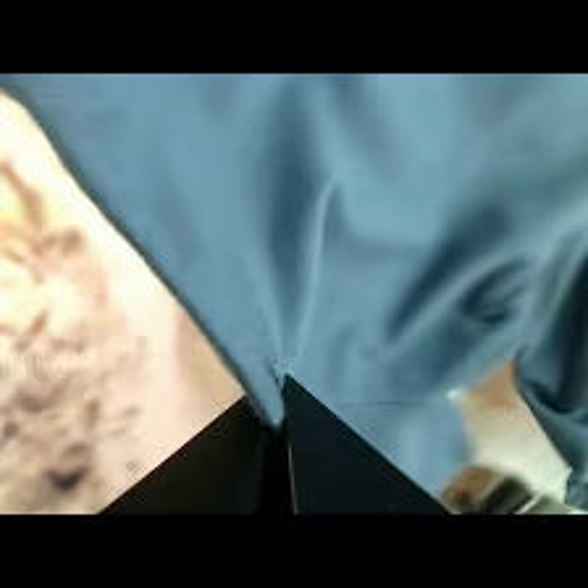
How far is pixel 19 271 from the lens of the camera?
0.560ft

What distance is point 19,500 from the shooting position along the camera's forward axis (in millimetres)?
192

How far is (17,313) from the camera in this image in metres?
0.17

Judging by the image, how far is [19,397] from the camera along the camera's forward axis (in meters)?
0.18

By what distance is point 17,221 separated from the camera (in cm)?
16.6
